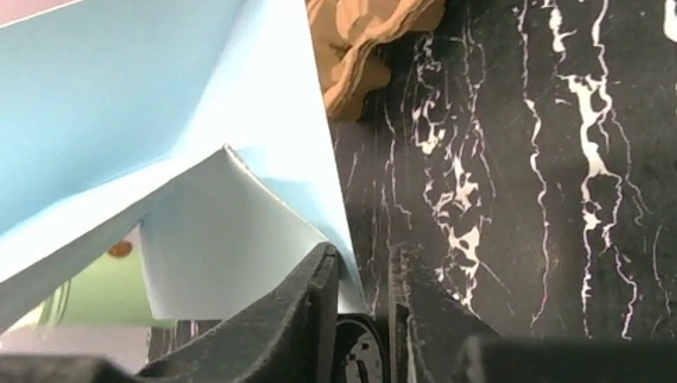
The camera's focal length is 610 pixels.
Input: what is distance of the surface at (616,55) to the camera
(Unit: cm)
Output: ~31.4 centimeters.
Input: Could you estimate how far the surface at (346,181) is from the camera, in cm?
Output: ~51.4 centimeters.
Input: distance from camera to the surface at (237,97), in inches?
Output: ~8.1 inches.
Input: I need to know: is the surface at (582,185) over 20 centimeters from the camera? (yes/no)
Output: Yes.
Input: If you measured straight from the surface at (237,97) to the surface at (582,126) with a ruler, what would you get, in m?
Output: ~0.208 meters.
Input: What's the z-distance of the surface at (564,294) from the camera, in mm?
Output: ~321 millimeters.
